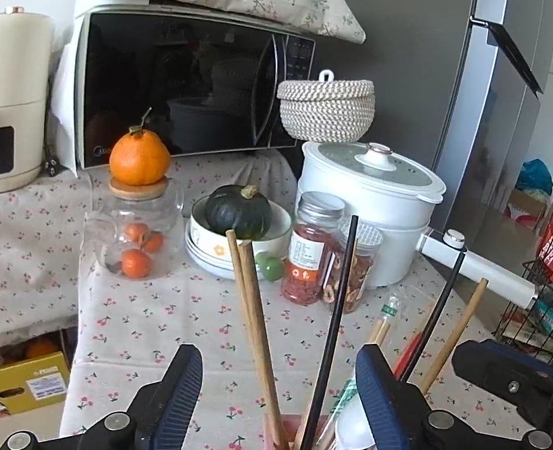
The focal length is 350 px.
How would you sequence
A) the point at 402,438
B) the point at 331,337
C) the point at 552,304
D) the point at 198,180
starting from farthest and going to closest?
the point at 198,180
the point at 552,304
the point at 331,337
the point at 402,438

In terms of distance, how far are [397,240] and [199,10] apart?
0.47 m

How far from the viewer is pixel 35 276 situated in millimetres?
499

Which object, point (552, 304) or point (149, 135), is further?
point (552, 304)

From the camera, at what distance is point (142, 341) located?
0.37 meters

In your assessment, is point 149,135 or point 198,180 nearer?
point 149,135

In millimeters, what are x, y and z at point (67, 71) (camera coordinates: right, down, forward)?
(-324, -249, 442)

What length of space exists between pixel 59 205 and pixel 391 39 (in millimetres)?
771

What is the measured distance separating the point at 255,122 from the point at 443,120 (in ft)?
1.30

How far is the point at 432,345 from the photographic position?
0.44 meters

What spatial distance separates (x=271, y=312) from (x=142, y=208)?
22.1 cm

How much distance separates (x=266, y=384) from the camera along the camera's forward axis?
7.16 inches

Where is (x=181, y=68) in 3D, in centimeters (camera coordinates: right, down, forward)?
(-15.3, -25.8, 52.0)

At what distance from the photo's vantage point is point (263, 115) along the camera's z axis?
0.68 m

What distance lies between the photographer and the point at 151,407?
8.1 centimetres

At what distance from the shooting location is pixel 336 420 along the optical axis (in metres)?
0.20

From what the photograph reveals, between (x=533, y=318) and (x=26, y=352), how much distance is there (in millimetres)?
972

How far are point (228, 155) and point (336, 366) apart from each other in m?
0.49

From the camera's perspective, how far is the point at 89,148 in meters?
0.47

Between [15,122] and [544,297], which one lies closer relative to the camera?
[15,122]

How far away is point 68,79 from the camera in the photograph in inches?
17.36

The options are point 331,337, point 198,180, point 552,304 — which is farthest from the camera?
point 198,180

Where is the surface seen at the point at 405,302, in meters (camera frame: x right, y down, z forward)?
(0.206, 0.121, 0.524)
